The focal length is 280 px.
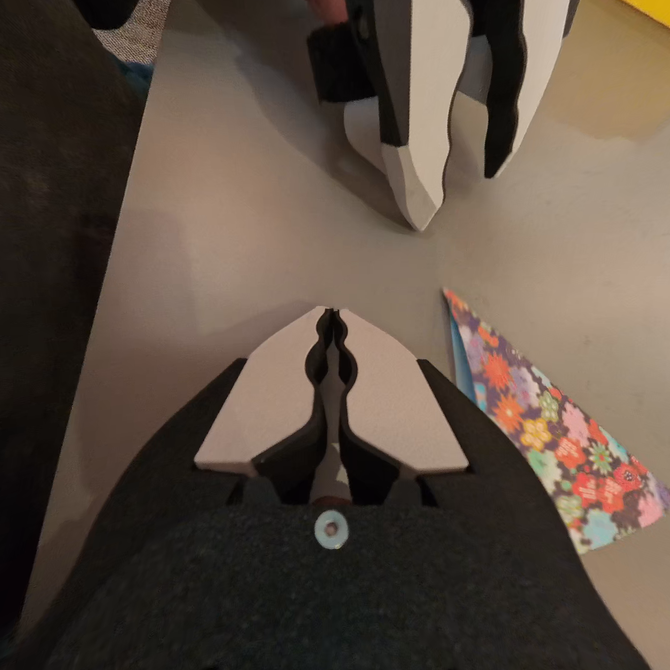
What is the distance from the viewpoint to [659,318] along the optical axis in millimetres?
201

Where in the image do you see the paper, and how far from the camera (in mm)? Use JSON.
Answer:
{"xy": [565, 438], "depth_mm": 174}

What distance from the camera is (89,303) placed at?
126mm

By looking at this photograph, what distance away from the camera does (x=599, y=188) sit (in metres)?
0.199

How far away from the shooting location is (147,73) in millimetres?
206

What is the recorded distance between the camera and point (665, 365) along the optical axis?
0.198 m

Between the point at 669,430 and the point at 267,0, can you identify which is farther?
the point at 669,430

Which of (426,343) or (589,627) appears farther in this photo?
(426,343)

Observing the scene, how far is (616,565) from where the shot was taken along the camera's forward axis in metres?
0.173

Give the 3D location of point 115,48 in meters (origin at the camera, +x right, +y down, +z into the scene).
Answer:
(-0.571, -0.744, 0.731)

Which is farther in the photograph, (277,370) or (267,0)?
(267,0)

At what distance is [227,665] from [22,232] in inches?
6.15

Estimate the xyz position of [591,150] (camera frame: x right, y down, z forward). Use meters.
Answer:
(0.183, -0.132, 0.201)

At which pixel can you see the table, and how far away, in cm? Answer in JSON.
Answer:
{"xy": [253, 224], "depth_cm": 14.4}

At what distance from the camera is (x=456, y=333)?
165mm

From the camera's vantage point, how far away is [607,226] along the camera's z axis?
19.8 cm

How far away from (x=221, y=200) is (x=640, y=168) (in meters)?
0.299

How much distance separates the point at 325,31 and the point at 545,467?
0.794 feet

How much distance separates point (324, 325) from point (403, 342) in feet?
0.200
